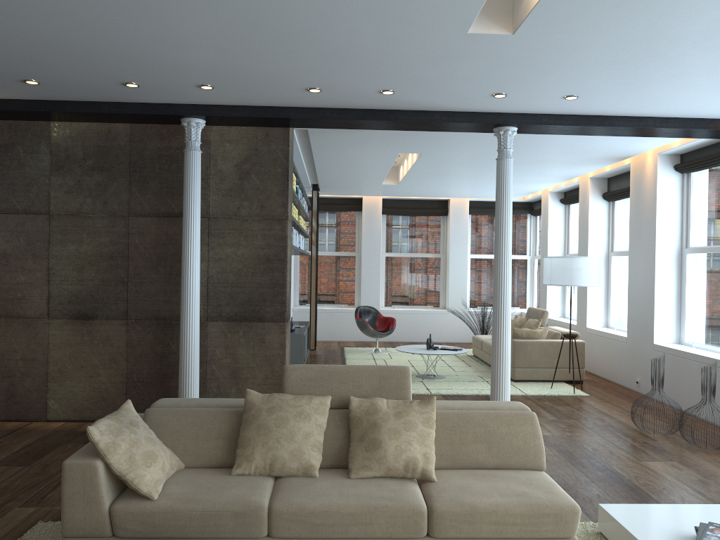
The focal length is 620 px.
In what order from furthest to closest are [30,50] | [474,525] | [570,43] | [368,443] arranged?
[30,50] → [570,43] → [368,443] → [474,525]

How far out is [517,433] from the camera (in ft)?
12.1

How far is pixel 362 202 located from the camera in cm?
1307

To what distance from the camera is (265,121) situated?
19.1ft

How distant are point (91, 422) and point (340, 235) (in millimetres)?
7886

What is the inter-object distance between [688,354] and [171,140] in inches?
234

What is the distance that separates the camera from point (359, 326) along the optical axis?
11.1 m

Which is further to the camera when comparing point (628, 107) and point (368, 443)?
point (628, 107)

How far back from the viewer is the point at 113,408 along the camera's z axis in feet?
19.8

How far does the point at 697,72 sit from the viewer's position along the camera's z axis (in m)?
4.48

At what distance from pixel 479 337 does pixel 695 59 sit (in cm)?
694

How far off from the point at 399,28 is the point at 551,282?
16.0 ft

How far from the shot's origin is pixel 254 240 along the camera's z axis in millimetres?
6091

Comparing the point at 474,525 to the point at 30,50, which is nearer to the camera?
the point at 474,525

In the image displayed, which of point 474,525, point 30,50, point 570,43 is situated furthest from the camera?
point 30,50

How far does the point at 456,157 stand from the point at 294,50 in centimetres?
430

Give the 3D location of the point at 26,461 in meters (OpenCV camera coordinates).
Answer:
(-2.58, 1.48, 4.83)

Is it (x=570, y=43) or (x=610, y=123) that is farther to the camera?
(x=610, y=123)

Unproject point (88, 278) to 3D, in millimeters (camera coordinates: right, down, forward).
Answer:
(-2621, 85, 6028)

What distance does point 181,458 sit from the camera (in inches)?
140

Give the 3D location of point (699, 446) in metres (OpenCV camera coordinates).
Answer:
(3.04, 1.58, 5.59)

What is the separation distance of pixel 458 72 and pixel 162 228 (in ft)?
10.5

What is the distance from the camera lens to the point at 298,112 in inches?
223
